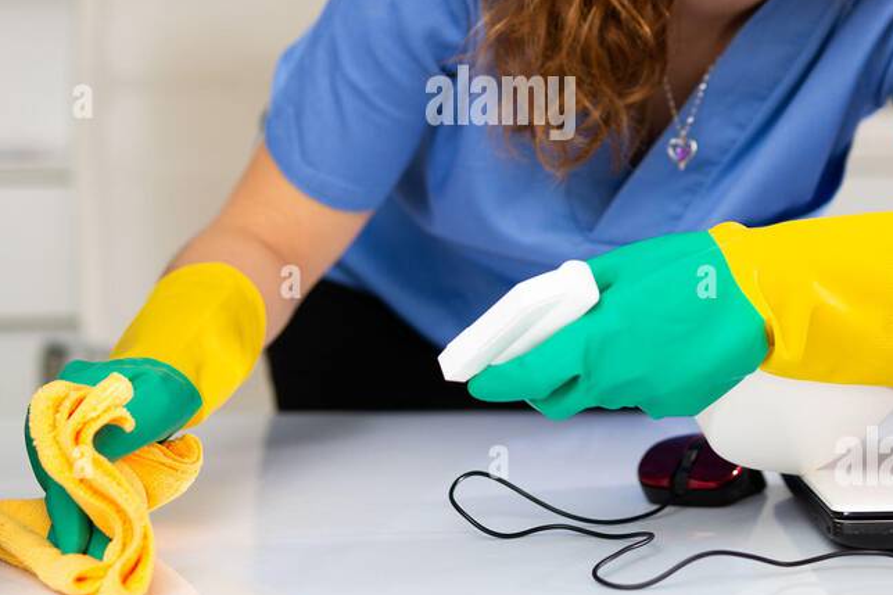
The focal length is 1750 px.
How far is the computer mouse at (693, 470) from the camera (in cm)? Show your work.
Edge pixels: (636, 476), (763, 476)
True size ≈ 7.4 cm
Size in pixels = 763 − 636 = 127 px
Distance = focal length × true size ÷ size in pixels = 1750 × 7.4 ÷ 127 = 102.0 cm
